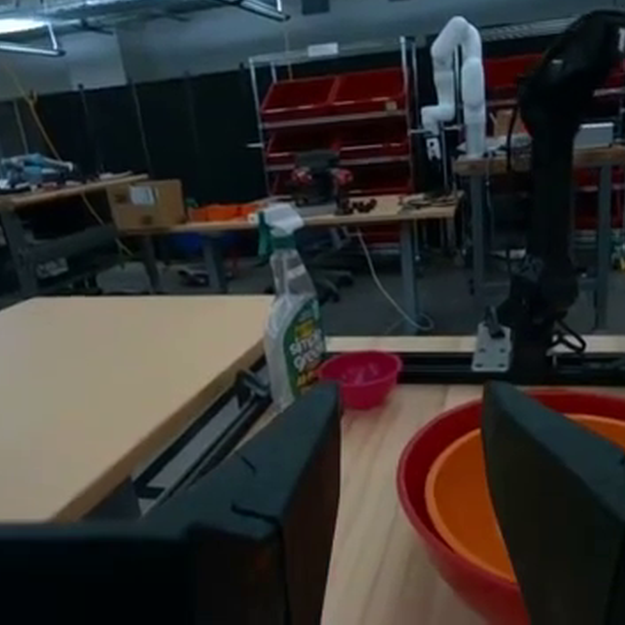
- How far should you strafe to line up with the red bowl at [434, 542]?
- 2.9cm to the right
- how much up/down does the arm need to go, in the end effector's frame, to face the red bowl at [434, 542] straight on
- 21.2cm down
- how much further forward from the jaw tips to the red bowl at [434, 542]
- 20.1cm
